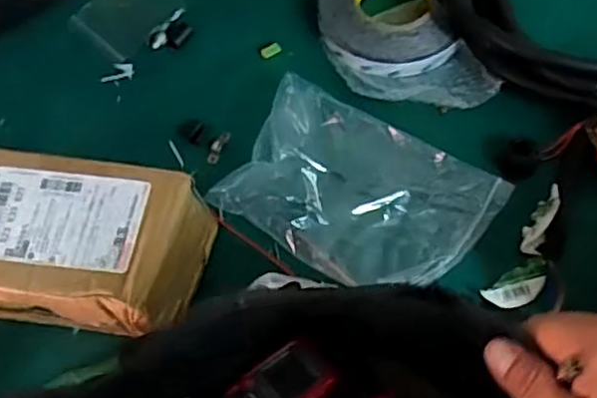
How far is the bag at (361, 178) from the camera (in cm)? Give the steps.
Opposite edges: (253, 145), (468, 254)
Actual size ≈ 21.2 cm
Apparent size = sqrt((468 - 253)^2 + (254 - 145)^2) = 241 px
Focal length ≈ 650 px
Depth = focal length * actual size / apparent size = 650 * 21.2 / 241 = 57.2 cm
